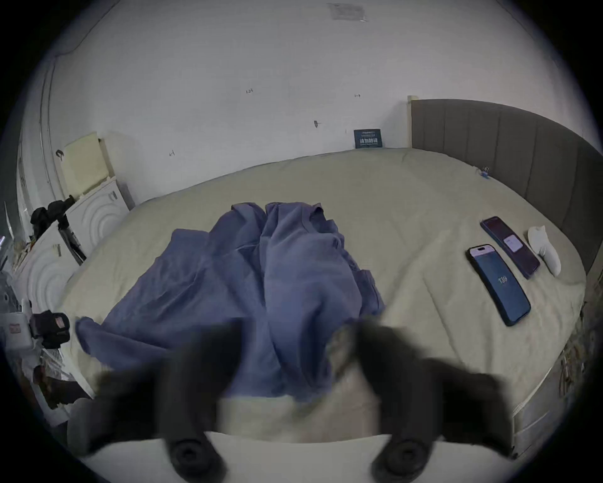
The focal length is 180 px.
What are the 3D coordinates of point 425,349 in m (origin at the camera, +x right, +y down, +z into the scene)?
(0.126, 0.109, 0.131)

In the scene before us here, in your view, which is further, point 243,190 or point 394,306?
point 243,190

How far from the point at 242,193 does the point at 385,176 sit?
0.464m

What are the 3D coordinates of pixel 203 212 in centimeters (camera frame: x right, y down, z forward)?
(-31.2, -9.4, 50.6)

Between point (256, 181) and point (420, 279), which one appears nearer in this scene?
point (420, 279)

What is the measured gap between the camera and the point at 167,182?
1.027 m

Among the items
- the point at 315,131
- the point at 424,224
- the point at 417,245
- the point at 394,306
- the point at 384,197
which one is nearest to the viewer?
the point at 394,306

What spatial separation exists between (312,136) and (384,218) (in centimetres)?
84.6

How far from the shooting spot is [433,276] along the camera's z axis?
195mm

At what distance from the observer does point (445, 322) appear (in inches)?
5.68

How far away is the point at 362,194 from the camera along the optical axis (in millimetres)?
411

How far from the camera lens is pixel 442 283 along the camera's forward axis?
0.601 feet

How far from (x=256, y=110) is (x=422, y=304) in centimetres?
112.5

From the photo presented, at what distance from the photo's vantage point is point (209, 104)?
764mm

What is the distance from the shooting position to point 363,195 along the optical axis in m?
0.404

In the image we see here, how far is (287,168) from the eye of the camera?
29.97 inches

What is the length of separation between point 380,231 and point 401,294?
127 mm

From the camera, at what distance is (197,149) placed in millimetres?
922

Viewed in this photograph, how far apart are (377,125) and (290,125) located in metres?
0.532

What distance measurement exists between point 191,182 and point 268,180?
31.03 inches

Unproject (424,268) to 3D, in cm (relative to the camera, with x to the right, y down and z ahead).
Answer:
(17.2, 3.7, 20.9)

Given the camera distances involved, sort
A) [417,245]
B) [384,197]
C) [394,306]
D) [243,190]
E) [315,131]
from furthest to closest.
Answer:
1. [315,131]
2. [243,190]
3. [384,197]
4. [417,245]
5. [394,306]
